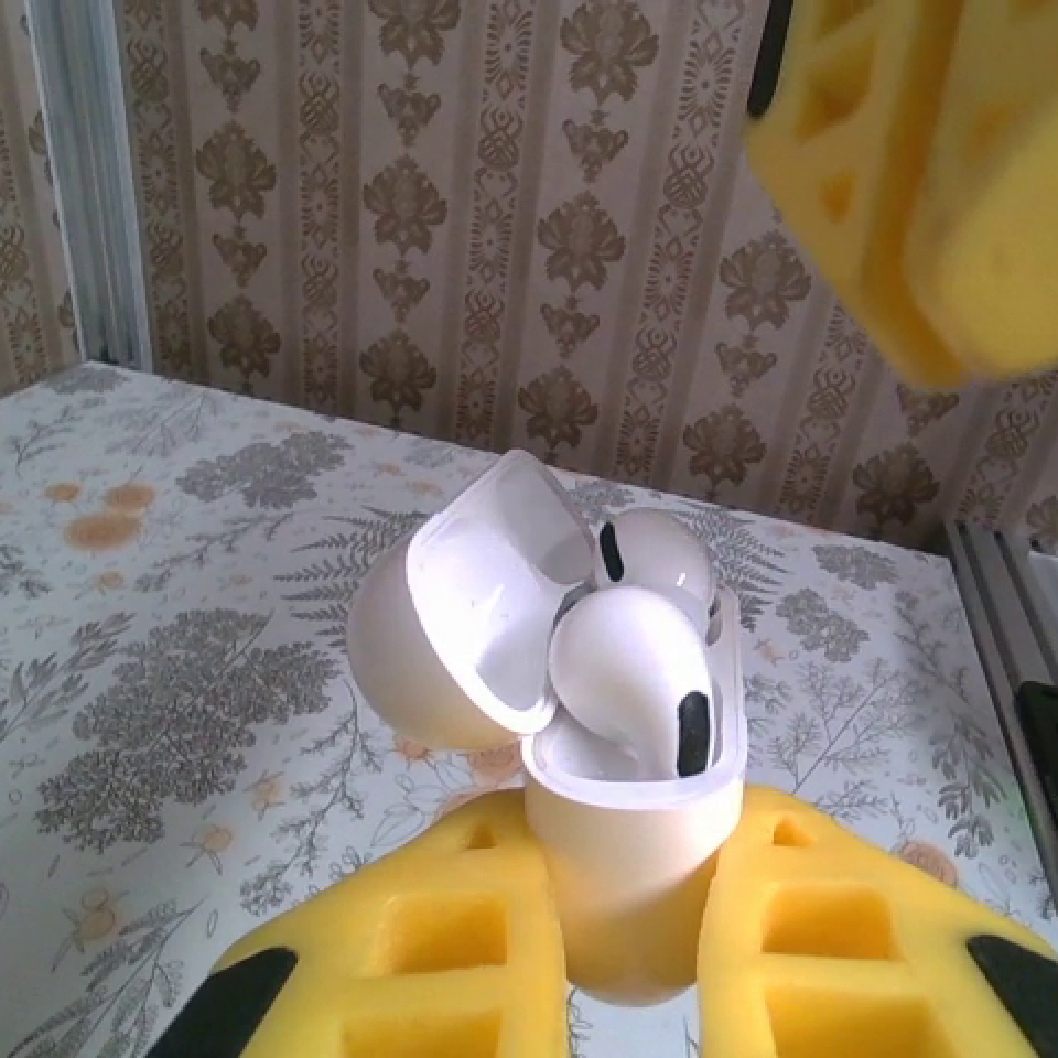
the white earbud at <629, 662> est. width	1.5 cm
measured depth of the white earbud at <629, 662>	7.9 cm
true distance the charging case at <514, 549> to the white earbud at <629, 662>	2.6 cm
